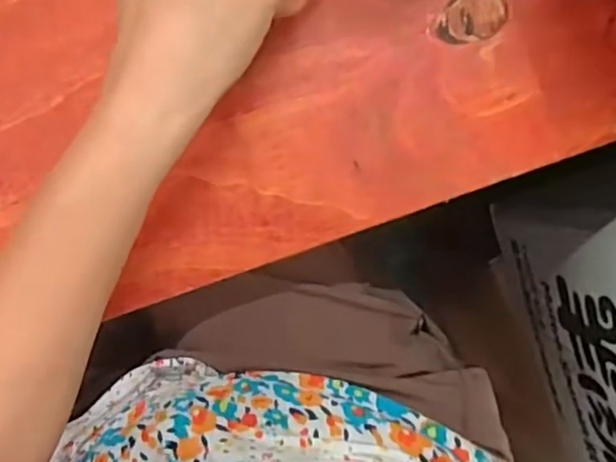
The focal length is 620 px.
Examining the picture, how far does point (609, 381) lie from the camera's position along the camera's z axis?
513mm

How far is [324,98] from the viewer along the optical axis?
1.007 ft

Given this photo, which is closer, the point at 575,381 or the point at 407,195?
the point at 407,195

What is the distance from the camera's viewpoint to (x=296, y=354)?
1.235 feet

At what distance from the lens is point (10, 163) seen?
295 millimetres

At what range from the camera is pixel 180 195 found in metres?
0.31

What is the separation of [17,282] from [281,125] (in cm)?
14.8

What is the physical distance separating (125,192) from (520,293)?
50.6 centimetres

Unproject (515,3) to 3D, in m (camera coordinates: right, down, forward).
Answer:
(0.091, -0.107, 0.313)

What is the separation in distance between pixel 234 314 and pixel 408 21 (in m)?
0.19

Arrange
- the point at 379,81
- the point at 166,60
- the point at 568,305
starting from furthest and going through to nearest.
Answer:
the point at 568,305 > the point at 379,81 > the point at 166,60

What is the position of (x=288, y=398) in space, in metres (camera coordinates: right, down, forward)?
(-0.015, 0.094, 0.357)

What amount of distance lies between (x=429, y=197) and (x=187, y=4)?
6.15 inches

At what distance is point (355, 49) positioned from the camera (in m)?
0.31

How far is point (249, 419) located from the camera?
13.44 inches

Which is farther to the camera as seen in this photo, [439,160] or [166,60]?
[439,160]

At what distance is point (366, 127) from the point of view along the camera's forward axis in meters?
0.31

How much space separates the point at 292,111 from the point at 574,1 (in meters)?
0.14

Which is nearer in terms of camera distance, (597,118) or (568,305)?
(597,118)

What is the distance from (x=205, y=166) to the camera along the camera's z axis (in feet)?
1.00

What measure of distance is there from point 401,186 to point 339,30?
0.265 feet

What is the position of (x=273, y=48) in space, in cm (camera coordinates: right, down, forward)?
(-1.9, -8.9, 30.0)

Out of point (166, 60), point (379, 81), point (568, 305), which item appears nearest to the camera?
point (166, 60)
